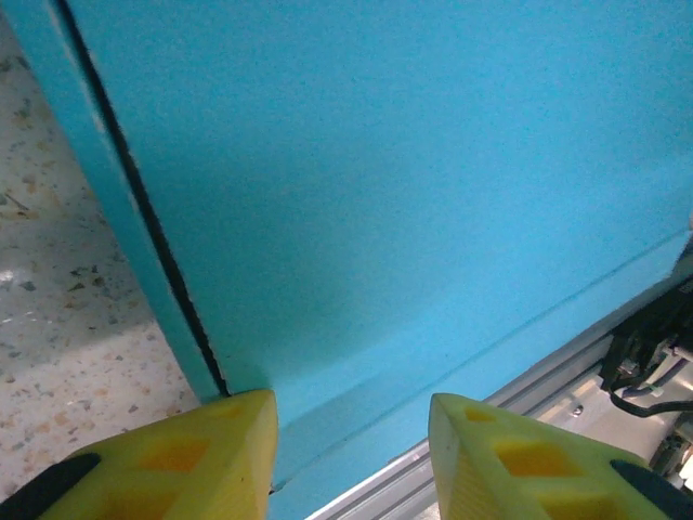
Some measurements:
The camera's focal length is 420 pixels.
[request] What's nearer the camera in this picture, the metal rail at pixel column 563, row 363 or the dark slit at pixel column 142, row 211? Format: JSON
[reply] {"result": "dark slit"}
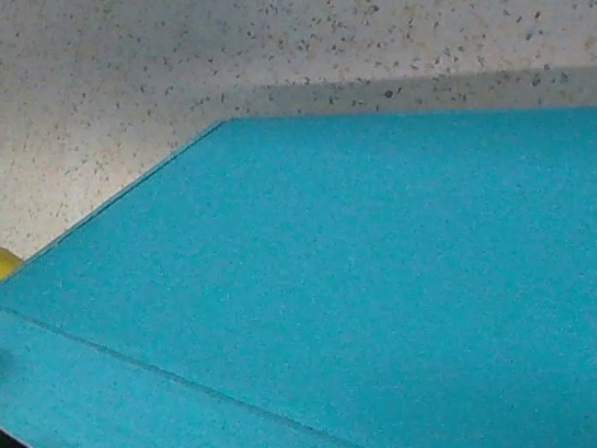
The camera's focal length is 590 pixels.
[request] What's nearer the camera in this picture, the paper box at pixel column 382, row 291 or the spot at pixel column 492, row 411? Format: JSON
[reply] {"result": "spot at pixel column 492, row 411"}
